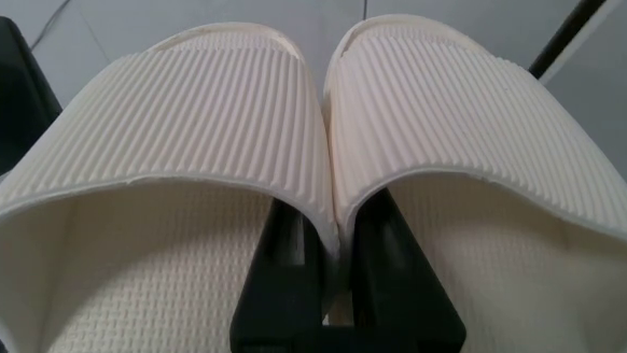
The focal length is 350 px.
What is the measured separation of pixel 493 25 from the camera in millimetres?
381

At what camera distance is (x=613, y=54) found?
0.300 meters

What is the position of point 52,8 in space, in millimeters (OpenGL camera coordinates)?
(-805, 519, -1043)

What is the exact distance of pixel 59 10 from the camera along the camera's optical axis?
40.78 inches

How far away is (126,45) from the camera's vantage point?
0.923m

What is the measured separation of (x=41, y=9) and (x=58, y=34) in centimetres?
12.1

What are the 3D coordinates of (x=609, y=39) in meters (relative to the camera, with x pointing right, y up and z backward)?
(0.245, 0.114, -0.296)

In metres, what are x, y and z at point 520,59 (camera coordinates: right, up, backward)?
(0.219, 0.124, -0.375)

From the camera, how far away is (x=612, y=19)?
28.7 centimetres

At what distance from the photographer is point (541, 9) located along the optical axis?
1.074 feet

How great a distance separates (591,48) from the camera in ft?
1.024

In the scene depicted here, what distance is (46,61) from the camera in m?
1.009

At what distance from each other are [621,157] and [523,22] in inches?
6.37

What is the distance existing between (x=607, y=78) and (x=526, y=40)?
0.261ft

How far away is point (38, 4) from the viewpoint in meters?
1.056
